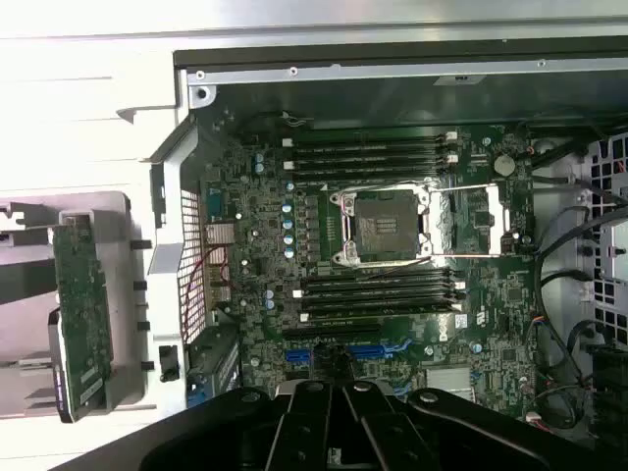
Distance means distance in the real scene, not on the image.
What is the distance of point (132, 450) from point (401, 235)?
1.018ft

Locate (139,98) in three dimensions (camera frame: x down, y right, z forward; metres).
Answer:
(-0.076, -0.093, 0.205)

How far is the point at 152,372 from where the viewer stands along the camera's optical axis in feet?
1.247

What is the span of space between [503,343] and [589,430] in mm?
106

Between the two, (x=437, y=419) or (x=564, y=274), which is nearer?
(x=437, y=419)

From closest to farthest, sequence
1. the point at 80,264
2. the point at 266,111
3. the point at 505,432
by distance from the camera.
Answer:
the point at 505,432, the point at 266,111, the point at 80,264

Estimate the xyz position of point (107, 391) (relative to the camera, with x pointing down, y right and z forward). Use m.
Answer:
(0.132, -0.180, 0.334)

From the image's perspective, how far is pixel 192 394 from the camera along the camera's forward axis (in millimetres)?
238

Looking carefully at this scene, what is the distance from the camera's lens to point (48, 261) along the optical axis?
1.149 ft

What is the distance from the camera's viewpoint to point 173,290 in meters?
0.208

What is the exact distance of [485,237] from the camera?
364mm

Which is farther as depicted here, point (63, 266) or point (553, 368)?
point (553, 368)

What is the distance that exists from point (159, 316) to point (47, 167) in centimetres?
26.2

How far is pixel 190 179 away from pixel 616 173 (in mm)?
370

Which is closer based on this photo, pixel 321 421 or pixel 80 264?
pixel 321 421

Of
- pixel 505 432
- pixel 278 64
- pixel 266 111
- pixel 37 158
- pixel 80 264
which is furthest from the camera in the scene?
pixel 37 158

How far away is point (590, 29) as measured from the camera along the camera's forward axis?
0.372 m

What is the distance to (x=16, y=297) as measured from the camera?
11.92 inches

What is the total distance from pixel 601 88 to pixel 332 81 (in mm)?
191

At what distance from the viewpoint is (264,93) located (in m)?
0.233

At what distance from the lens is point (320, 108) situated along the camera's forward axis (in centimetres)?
28.5

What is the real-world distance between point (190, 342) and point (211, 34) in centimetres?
28.7

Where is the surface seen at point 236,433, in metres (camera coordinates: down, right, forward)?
(0.046, -0.018, 0.092)
